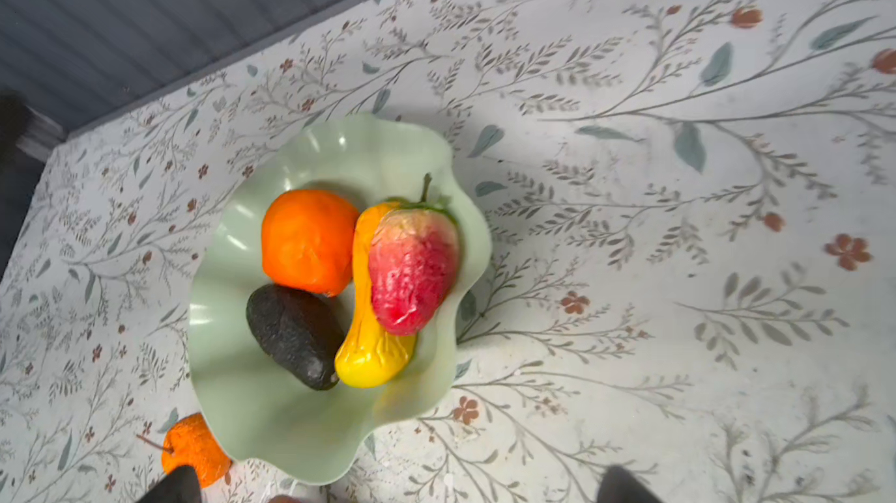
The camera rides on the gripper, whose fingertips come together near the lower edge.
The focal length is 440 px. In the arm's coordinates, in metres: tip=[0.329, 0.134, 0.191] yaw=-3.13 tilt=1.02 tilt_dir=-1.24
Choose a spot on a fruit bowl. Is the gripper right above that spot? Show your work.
Fruit bowl: pixel (367, 157)
Spot straight below the gripper: (545, 485)
Gap right in the image: about -0.088 m
Gap up in the image: about 0.201 m
Image right, in the arm's axes = (cos(yaw), sin(yaw)) = (cos(-3.13), sin(-3.13)) = (-1.000, -0.012)
Image up, in the arm's axes = (-sin(yaw), cos(yaw)) = (0.012, -1.000)
Move = gap right * image right + gap up * image up = -0.088 * (-1.000, -0.012) + 0.201 * (0.012, -1.000) = (0.090, -0.200) m
Goal = tip + move = (0.329, 0.134) + (0.090, -0.200) = (0.419, -0.066) m
Length of the move = sqrt(0.090^2 + (-0.200)^2) = 0.219 m
Lined up (within 0.02 m)? 0.219 >= 0.02, so no
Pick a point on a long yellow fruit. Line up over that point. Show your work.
Long yellow fruit: pixel (372, 358)
Spot straight below the gripper: (545, 485)
Gap right in the image: about -0.083 m
Gap up in the image: about 0.064 m
Image right, in the arm's axes = (cos(yaw), sin(yaw)) = (cos(-3.13), sin(-3.13)) = (-1.000, -0.012)
Image up, in the arm's axes = (-sin(yaw), cos(yaw)) = (0.012, -1.000)
Move = gap right * image right + gap up * image up = -0.083 * (-1.000, -0.012) + 0.064 * (0.012, -1.000) = (0.084, -0.063) m
Goal = tip + move = (0.329, 0.134) + (0.084, -0.063) = (0.413, 0.071) m
Length of the move = sqrt(0.084^2 + (-0.063)^2) = 0.105 m
Lined up before the move (within 0.02 m)? 0.105 >= 0.02, so no
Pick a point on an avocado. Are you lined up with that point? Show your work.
Avocado: pixel (294, 325)
Spot straight below the gripper: (545, 485)
Gap right in the image: about -0.141 m
Gap up in the image: about 0.090 m
Image right, in the arm's axes = (cos(yaw), sin(yaw)) = (cos(-3.13), sin(-3.13)) = (-1.000, -0.012)
Image up, in the arm's axes = (-sin(yaw), cos(yaw)) = (0.012, -1.000)
Move = gap right * image right + gap up * image up = -0.141 * (-1.000, -0.012) + 0.090 * (0.012, -1.000) = (0.142, -0.088) m
Goal = tip + move = (0.329, 0.134) + (0.142, -0.088) = (0.471, 0.046) m
Length of the move = sqrt(0.142^2 + (-0.088)^2) = 0.167 m
Lined up (within 0.02 m)? 0.167 >= 0.02, so no
